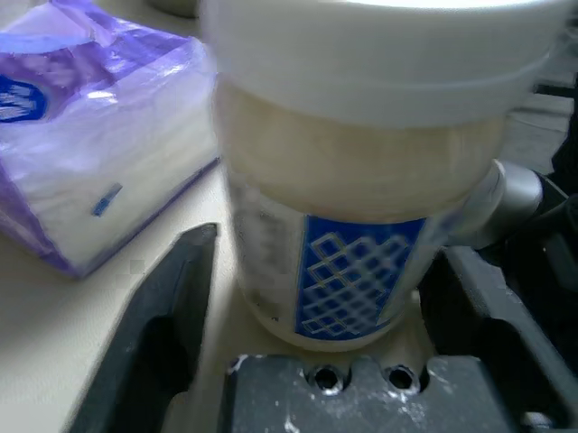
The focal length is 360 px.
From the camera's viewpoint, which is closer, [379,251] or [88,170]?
[379,251]

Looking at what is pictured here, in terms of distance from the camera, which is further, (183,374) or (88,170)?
(88,170)

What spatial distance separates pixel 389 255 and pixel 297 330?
0.035 meters

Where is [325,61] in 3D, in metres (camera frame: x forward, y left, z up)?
(0.050, -0.005, 0.022)

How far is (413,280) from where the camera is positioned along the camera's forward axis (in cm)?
8.3

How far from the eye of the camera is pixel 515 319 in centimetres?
6.6

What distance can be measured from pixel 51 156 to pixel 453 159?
0.100 metres

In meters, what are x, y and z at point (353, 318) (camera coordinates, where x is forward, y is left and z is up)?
(0.085, -0.016, -0.024)

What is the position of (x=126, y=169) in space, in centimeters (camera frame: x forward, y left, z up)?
(11.3, 5.2, 1.6)

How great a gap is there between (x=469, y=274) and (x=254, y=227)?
4.6 cm

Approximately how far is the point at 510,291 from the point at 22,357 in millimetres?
126

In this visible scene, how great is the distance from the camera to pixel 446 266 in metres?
0.080

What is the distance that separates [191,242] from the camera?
0.277 ft

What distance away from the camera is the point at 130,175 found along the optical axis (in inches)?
4.53

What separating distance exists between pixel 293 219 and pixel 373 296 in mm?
29

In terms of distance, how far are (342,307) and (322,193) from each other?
0.109 feet

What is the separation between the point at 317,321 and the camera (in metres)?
0.086

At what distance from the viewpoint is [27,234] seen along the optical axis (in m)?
0.106

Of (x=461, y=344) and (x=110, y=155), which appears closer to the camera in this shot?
(x=461, y=344)

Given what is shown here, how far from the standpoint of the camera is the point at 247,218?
0.073 metres

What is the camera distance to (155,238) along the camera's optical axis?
0.426ft
